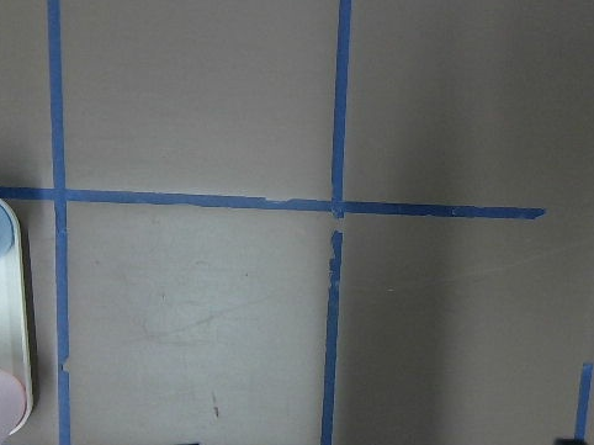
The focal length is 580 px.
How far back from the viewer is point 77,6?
0.490 m

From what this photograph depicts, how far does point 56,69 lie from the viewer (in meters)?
0.496

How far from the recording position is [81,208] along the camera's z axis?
0.510m

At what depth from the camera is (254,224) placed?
50.7cm

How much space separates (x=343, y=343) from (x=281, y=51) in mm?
260

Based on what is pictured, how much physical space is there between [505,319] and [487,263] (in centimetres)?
5.6

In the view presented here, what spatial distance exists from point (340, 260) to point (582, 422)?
0.278 m

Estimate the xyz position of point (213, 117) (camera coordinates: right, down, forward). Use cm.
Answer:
(-7.0, -8.8, 49.7)

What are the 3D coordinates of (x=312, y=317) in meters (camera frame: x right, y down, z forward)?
(0.014, 0.085, 0.516)

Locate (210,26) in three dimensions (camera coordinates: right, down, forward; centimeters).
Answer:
(-7.1, -16.1, 48.8)

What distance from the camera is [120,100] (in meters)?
0.498

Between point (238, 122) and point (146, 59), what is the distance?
0.297 ft

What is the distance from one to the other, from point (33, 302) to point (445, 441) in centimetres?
39.4

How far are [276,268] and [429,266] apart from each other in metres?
0.136

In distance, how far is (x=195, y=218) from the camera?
1.667ft

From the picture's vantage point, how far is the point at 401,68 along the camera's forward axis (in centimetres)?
48.8

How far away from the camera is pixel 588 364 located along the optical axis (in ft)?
1.684

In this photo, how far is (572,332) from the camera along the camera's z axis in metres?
0.510
